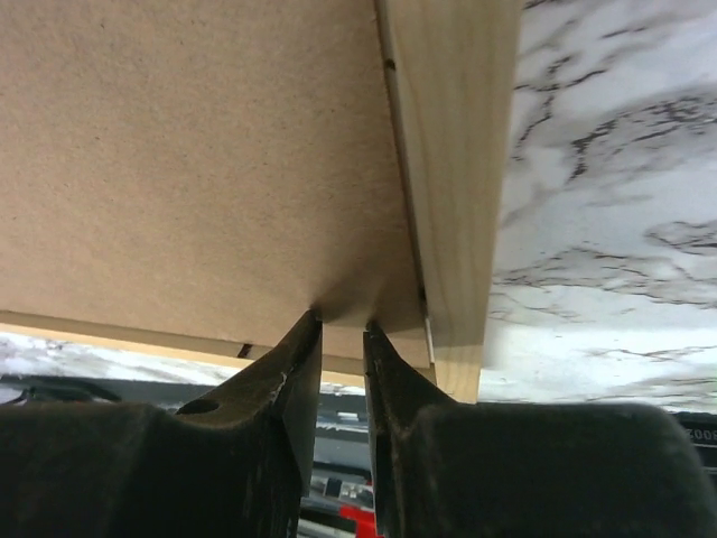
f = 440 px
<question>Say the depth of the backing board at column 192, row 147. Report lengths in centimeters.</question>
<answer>10</answer>
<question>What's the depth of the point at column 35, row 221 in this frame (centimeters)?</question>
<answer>15</answer>
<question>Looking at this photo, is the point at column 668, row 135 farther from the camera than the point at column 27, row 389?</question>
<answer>No.</answer>
